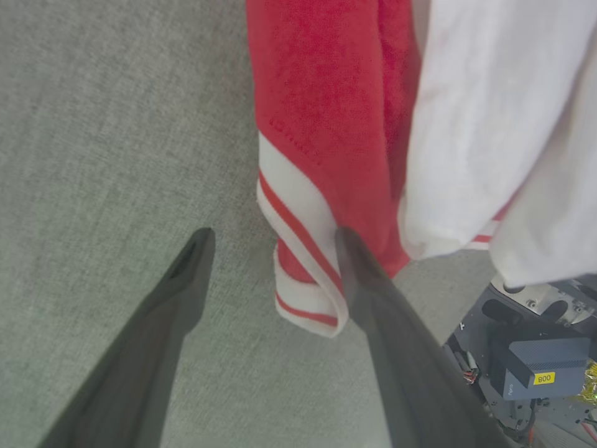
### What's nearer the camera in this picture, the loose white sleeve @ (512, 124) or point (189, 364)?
In the depth comparison of the loose white sleeve @ (512, 124) and point (189, 364), the closer one is the loose white sleeve @ (512, 124).

